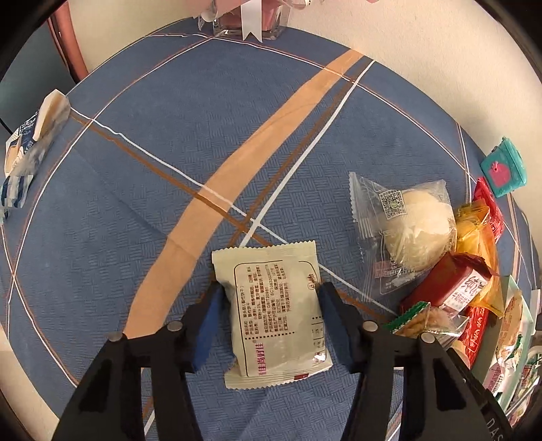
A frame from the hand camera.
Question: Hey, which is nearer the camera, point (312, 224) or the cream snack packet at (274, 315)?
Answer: cream snack packet at (274, 315)

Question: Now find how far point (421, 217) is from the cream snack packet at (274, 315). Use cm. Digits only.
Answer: 10.5

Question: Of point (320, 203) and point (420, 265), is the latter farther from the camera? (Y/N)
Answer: N

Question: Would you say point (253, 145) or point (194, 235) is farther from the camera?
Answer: point (253, 145)

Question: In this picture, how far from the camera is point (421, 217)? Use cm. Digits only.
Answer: 10.3

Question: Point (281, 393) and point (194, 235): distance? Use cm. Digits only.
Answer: 11.8

